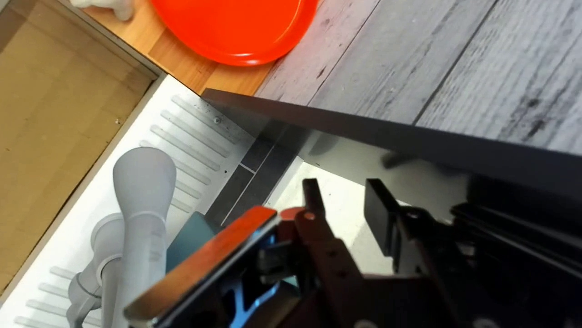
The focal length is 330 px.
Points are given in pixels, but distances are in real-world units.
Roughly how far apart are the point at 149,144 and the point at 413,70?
260 millimetres

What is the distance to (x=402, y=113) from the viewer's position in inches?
7.43

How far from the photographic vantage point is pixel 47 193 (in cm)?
39.8

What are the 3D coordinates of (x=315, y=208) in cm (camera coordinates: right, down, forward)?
(1.0, 1.7, 13.3)

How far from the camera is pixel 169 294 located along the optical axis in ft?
0.284

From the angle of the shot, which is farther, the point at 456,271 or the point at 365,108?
the point at 365,108

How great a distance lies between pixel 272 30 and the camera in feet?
1.187

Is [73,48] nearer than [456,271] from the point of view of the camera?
No

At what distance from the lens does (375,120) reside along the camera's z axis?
0.462 ft

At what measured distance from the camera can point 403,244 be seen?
0.125 meters

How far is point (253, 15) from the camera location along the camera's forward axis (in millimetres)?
350

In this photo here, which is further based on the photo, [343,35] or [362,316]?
[343,35]

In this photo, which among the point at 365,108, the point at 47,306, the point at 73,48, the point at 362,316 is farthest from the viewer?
the point at 73,48

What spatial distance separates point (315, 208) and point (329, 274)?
47 millimetres

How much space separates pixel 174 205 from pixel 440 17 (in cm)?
30.2

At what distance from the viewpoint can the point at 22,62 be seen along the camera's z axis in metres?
0.356

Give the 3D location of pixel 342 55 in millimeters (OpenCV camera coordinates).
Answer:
(43, -92, 279)

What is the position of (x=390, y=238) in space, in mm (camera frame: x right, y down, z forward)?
(42, 31, 141)

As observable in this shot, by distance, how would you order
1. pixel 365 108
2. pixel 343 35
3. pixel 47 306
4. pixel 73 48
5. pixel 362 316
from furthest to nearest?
pixel 73 48
pixel 47 306
pixel 343 35
pixel 365 108
pixel 362 316

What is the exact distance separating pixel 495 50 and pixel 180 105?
10.96 inches

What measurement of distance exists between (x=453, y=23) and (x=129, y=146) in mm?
298

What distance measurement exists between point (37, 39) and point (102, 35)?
6.3 centimetres

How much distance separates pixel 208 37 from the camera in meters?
0.329
